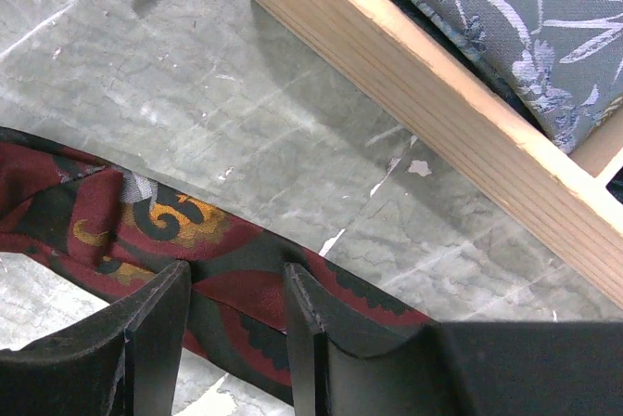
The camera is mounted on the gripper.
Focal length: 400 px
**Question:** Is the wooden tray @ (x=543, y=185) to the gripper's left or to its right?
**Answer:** right

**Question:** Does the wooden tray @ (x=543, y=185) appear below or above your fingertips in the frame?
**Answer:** above

